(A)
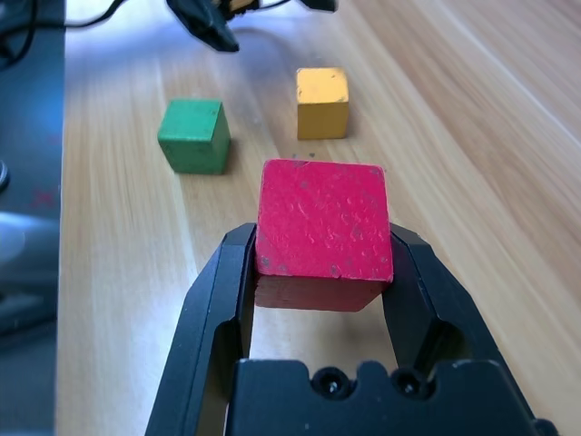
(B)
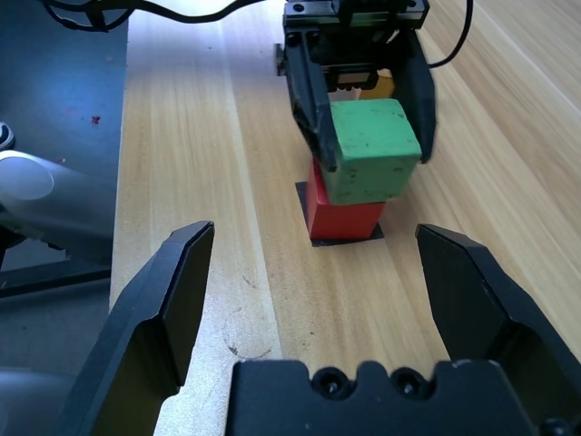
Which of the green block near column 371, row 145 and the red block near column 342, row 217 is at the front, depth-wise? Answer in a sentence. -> Between the green block near column 371, row 145 and the red block near column 342, row 217, the one closer to the camera is the green block.
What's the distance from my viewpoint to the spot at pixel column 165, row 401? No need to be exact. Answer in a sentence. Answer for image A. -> The camera sees the spot at pixel column 165, row 401 at a depth of 0.06 m.
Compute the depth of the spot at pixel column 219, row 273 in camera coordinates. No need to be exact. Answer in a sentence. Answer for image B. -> The scene depth at the spot at pixel column 219, row 273 is 0.21 m.
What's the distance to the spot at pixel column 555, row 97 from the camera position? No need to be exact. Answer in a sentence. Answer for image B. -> The range from the camera to the spot at pixel column 555, row 97 is 0.32 m.
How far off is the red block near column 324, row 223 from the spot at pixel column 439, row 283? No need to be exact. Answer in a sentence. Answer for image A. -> The 3D distance between the spot at pixel column 439, row 283 and the red block near column 324, row 223 comes to 0.04 m.
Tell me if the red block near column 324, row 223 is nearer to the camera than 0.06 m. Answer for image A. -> No.
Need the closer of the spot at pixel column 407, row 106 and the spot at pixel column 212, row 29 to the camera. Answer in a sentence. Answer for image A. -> When the spot at pixel column 407, row 106 and the spot at pixel column 212, row 29 are compared by distance to the camera, the closer is the spot at pixel column 212, row 29.
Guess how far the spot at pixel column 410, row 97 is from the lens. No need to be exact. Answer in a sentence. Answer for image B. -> From where the picture was taken, the spot at pixel column 410, row 97 is about 0.19 m away.
